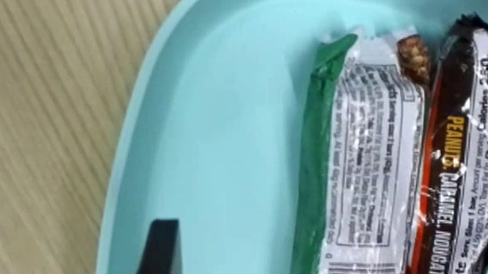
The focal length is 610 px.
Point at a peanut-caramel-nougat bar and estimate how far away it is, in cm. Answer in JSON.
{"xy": [459, 203], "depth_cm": 20.9}
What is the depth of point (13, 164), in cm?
21.1
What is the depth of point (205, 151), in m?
0.221
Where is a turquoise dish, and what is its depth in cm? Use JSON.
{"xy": [226, 126], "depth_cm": 22.1}
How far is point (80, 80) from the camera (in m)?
0.208
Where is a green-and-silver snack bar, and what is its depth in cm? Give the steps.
Pixel: (367, 212)
Opposite edges: (298, 197), (413, 211)
Span in the image = √((413 − 298)² + (211 − 197)²) = 116 px
Actual span ≈ 4.0 cm
Depth = focal length × actual span ÷ span in the image = 610 × 4.0 ÷ 116 = 21.0 cm
